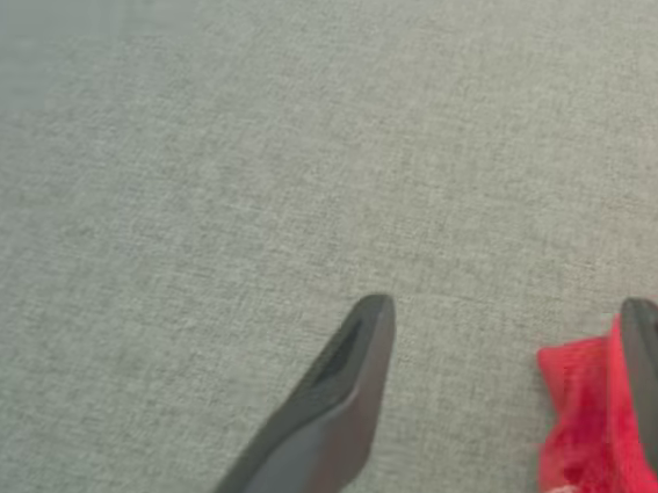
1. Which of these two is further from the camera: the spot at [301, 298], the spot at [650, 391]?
The spot at [301, 298]
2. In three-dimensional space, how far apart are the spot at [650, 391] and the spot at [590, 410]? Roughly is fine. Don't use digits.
Six centimetres
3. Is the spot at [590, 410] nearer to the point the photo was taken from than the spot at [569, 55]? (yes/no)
Yes
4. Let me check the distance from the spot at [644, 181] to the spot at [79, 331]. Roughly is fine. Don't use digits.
Nineteen centimetres
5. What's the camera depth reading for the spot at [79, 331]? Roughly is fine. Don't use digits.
Eighteen centimetres
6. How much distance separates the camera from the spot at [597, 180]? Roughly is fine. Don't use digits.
Nineteen centimetres
